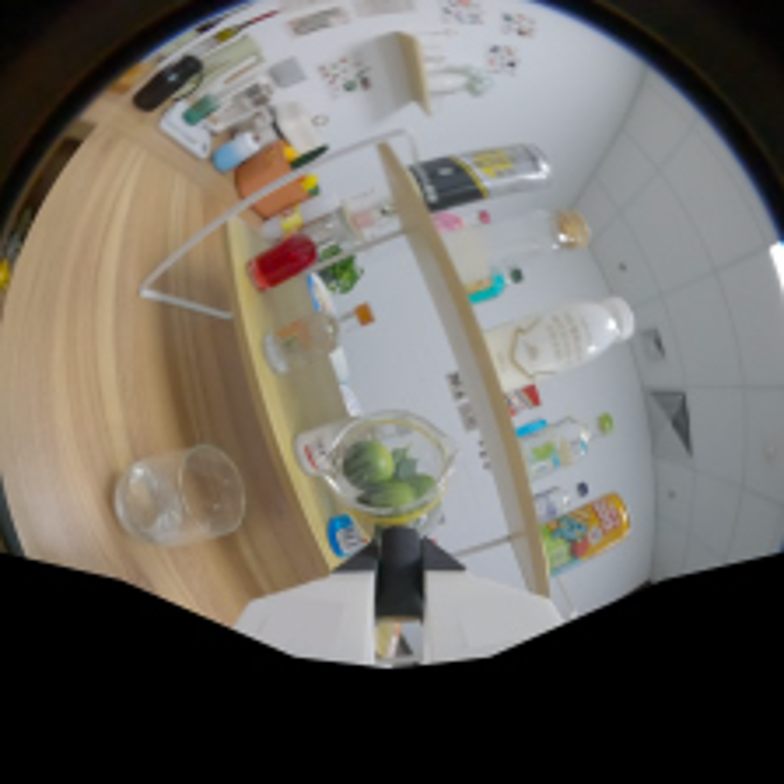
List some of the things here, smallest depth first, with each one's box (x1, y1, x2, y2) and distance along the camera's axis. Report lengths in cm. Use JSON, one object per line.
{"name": "clear glass cup", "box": [116, 444, 245, 546], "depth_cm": 14.0}
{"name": "yellow beverage can", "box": [539, 494, 630, 574], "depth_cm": 20.4}
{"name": "wooden shelf", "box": [378, 144, 550, 598], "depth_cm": 20.4}
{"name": "glass bottle cork stopper", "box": [556, 210, 592, 248], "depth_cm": 20.7}
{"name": "white bottle", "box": [483, 298, 634, 392], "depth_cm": 20.7}
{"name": "clear glass bottle", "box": [483, 210, 592, 259], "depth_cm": 21.0}
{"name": "clear glass bottle", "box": [518, 413, 612, 480], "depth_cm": 21.2}
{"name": "clear glass bottle", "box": [262, 304, 374, 374], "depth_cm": 23.8}
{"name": "glass bottle cork stopper", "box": [354, 304, 374, 326], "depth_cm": 24.5}
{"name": "red bottle", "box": [248, 234, 318, 290], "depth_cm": 24.5}
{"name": "wooden shelf", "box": [228, 220, 350, 570], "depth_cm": 25.4}
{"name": "clear glass bottle", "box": [532, 486, 570, 522], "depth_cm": 30.4}

